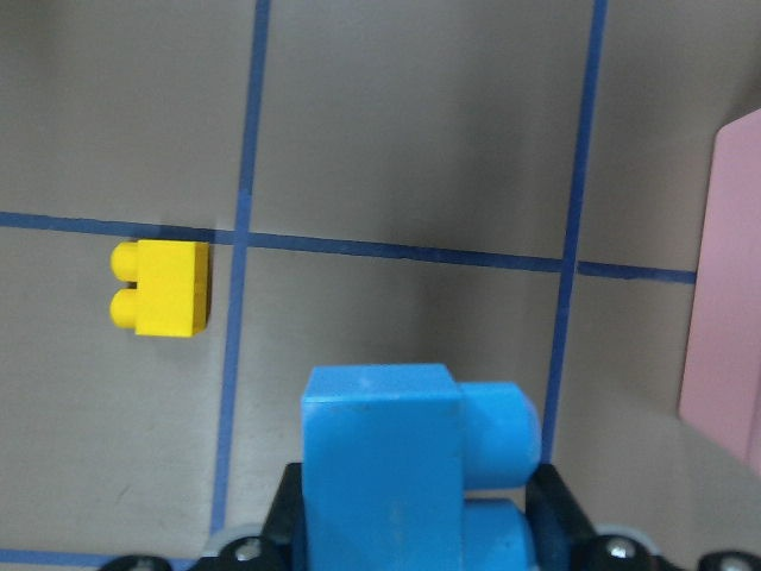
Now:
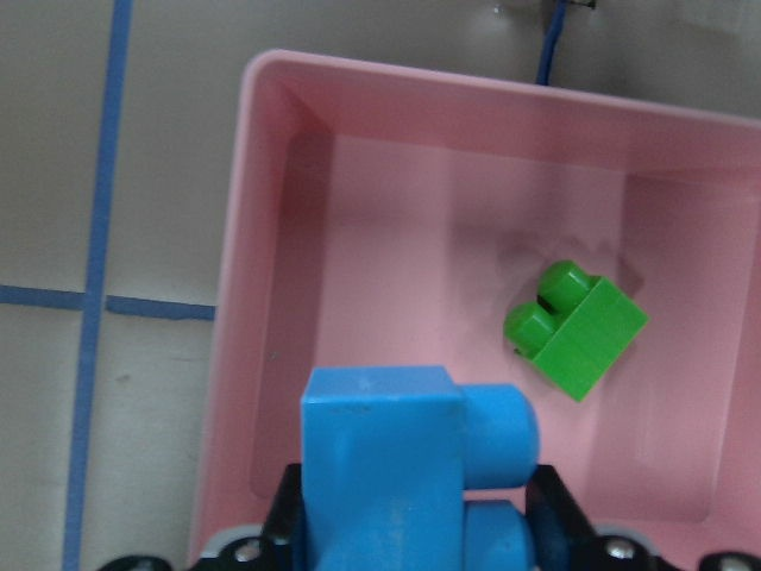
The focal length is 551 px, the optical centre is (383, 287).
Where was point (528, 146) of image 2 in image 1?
out of view
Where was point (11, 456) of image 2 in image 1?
hidden
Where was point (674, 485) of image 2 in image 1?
out of view
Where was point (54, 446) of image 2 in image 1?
hidden
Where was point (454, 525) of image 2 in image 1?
moved
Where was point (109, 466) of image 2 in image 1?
hidden
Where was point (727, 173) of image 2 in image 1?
out of view
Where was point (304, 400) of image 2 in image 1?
moved
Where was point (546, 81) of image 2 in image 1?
out of view
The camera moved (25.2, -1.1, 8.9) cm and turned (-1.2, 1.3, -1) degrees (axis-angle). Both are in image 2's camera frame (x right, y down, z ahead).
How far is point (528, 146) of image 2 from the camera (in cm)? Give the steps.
In image 1: out of view, so can't triangulate
Estimated depth: about 31.0 cm
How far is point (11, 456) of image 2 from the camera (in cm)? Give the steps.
In image 1: hidden, so can't triangulate
Estimated depth: about 32.4 cm
